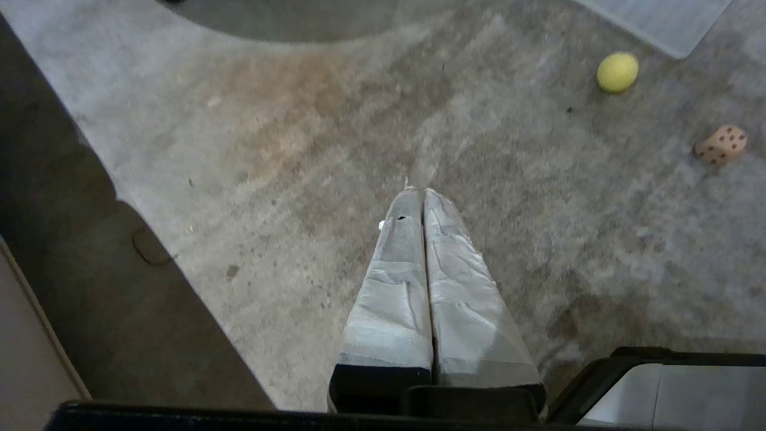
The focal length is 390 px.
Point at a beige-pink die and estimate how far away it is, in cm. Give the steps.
Location: (720, 144)
Opposite edges: (713, 133), (731, 159)
Size in pixels = √((731 − 713)² + (159 − 133)²) = 32 px
Physical size ≈ 5.1 cm
Depth = focal length × physical size / size in pixels = 390 × 5.1 / 32 = 62.2 cm
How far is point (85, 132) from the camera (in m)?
0.767
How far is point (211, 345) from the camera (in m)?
0.645
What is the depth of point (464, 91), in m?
0.745
